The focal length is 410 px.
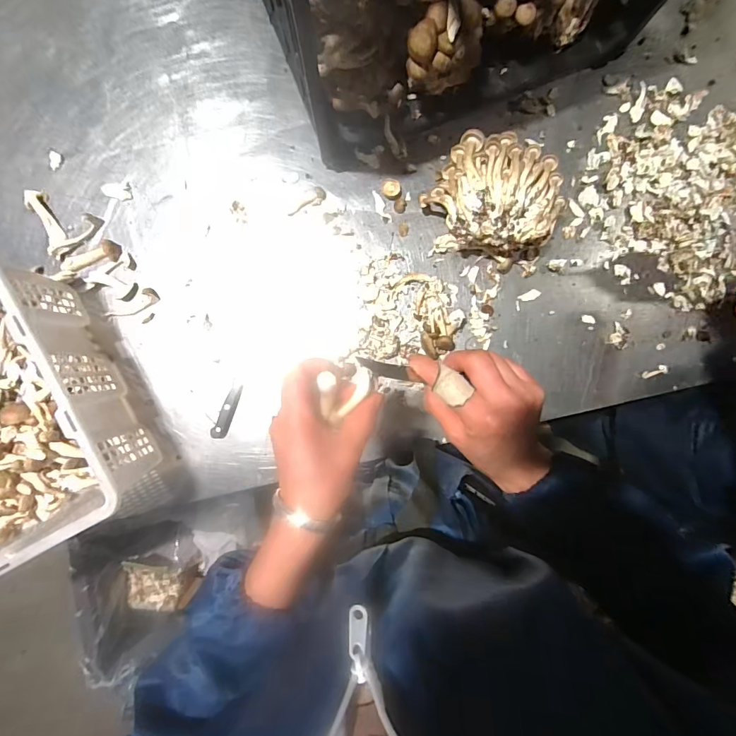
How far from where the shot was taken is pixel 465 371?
334 millimetres

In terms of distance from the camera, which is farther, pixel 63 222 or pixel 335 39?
pixel 63 222

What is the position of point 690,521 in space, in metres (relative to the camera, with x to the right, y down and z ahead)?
(0.525, 0.250, 0.666)

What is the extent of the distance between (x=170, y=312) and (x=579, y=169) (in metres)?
0.667

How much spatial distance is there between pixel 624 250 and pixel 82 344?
2.760 ft

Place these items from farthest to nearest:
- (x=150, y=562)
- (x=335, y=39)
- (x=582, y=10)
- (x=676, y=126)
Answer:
(x=150, y=562)
(x=676, y=126)
(x=582, y=10)
(x=335, y=39)

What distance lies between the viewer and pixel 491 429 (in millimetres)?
312

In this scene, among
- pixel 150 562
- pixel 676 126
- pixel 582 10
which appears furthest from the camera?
pixel 150 562

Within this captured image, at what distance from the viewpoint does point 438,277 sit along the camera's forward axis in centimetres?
62.3

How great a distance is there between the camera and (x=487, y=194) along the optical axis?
1.759 feet

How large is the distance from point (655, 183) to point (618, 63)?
0.193 meters

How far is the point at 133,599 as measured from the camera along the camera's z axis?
38.05 inches

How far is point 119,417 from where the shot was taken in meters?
0.612

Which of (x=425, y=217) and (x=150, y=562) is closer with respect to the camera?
(x=425, y=217)

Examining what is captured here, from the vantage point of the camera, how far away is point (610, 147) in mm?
632

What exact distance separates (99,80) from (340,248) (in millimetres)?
449

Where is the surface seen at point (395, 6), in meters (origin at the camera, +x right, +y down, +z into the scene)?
(0.034, -0.436, 0.493)

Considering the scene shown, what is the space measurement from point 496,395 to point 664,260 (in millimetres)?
517

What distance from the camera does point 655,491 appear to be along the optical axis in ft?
2.395

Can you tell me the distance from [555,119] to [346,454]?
0.635 meters

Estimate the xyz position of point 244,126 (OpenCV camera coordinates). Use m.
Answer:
(-0.189, -0.370, 0.626)

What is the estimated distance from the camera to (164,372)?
2.064 ft
